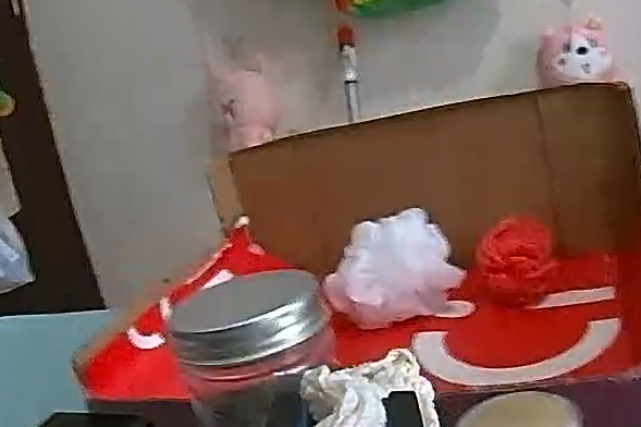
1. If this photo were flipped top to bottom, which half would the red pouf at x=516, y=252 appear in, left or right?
right
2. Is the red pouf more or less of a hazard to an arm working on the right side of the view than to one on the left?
more
